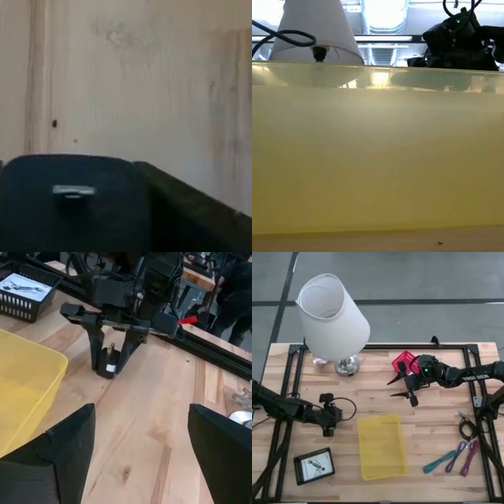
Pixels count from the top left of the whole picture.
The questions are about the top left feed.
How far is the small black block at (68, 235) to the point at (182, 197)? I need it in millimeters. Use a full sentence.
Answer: distance from the small black block at (68, 235) to the point at (182, 197) is roughly 25mm
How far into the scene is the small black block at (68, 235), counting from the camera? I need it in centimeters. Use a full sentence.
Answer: The small black block at (68, 235) is at a depth of 7.9cm.
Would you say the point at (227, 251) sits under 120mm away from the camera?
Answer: yes
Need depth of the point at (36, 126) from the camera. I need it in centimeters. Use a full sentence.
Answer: The point at (36, 126) sits 12.8cm from the camera.
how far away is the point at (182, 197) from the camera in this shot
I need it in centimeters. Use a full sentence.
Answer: The z-distance from the camera to the point at (182, 197) is 8.7cm.
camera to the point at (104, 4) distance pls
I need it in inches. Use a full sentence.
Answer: The estimated depth of the point at (104, 4) from the camera is 5.5in.
